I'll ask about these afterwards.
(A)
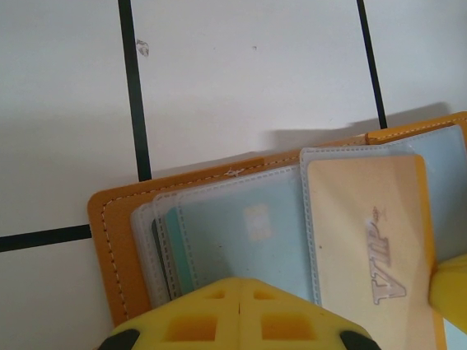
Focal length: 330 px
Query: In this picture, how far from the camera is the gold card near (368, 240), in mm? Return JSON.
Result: {"value_mm": 112}
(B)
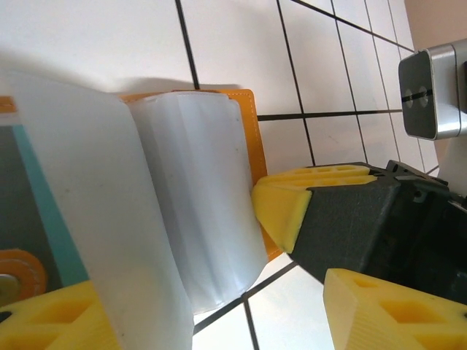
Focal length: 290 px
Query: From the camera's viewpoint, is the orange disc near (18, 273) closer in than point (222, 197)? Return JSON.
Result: {"value": true}
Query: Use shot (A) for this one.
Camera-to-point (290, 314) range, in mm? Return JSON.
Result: {"value_mm": 71}
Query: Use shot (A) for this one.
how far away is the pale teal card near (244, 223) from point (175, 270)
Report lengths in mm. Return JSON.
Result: {"value_mm": 24}
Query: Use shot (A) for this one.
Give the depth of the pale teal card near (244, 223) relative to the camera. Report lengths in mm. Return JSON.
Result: {"value_mm": 99}
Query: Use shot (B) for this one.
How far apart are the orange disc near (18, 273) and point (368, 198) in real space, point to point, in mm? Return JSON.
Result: {"value_mm": 130}
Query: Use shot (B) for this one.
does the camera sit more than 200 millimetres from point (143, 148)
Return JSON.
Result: {"value": false}
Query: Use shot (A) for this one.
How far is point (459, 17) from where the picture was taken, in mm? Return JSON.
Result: {"value_mm": 164}
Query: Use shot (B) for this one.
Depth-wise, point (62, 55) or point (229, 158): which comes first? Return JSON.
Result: {"value": "point (62, 55)"}
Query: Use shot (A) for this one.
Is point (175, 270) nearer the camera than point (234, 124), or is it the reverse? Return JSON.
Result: {"value": "point (175, 270)"}
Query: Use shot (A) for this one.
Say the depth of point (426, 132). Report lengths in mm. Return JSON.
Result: {"value_mm": 133}
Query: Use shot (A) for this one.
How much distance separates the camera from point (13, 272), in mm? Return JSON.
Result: {"value_mm": 86}
